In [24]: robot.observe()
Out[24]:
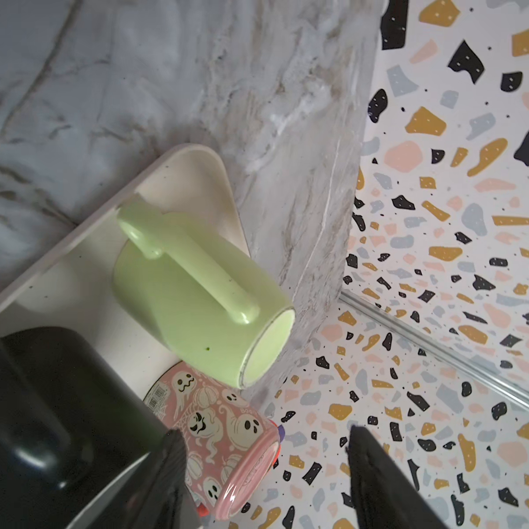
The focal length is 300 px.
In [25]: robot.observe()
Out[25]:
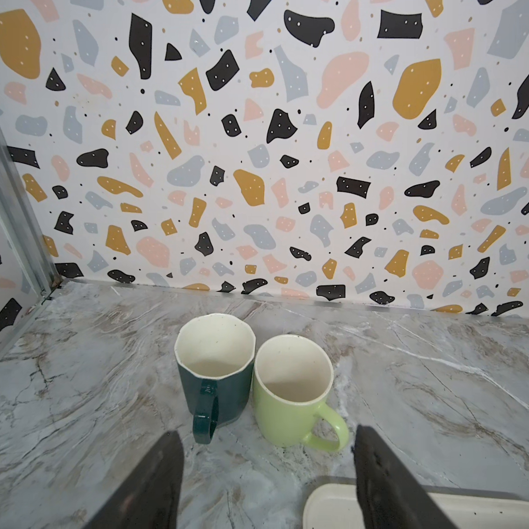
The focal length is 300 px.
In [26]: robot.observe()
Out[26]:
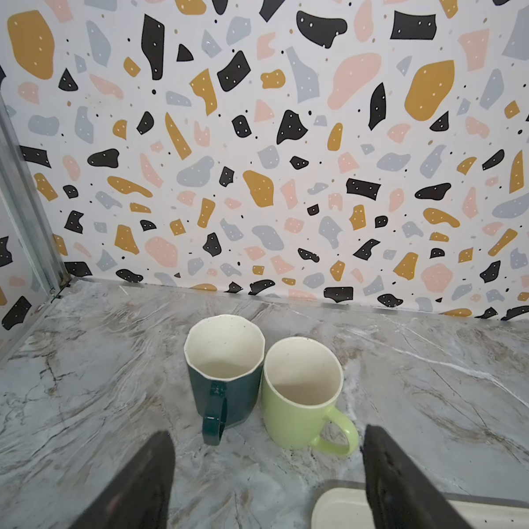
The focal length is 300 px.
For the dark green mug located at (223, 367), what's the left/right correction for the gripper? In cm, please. 5.4 left
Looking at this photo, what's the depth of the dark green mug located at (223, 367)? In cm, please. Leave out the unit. 36.8
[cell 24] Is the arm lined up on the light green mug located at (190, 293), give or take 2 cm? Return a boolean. false
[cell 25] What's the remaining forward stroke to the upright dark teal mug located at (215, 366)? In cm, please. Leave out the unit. 22.1
